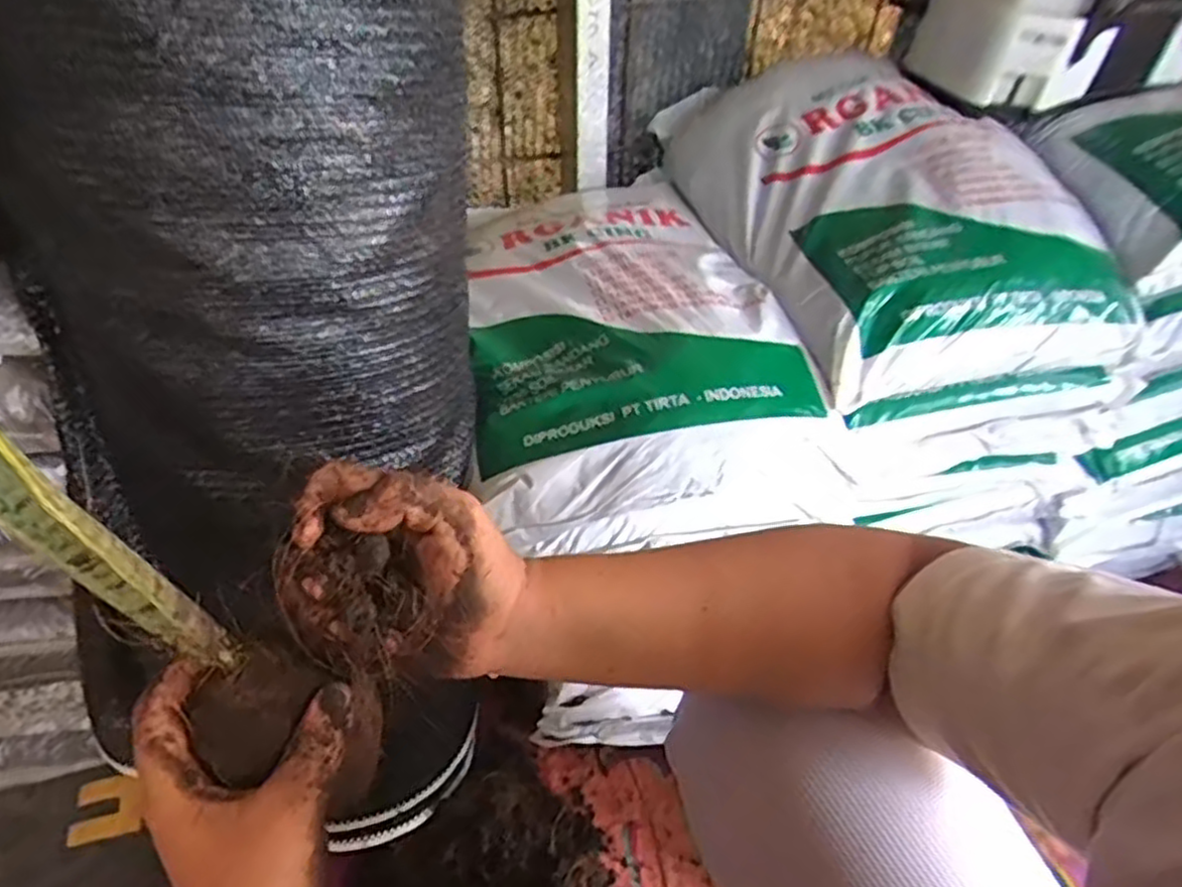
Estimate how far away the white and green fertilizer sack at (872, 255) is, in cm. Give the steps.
Opposite edges: (666, 146), (1137, 339)
True size ≈ 49.0 cm
Size in pixels = √((1137 - 666)² + (339 - 146)²) = 509 px
Focal length ≈ 750 px
Distance from the camera = focal length · true size / size in pixels = 750 · 49.0 / 509 = 72.2 cm
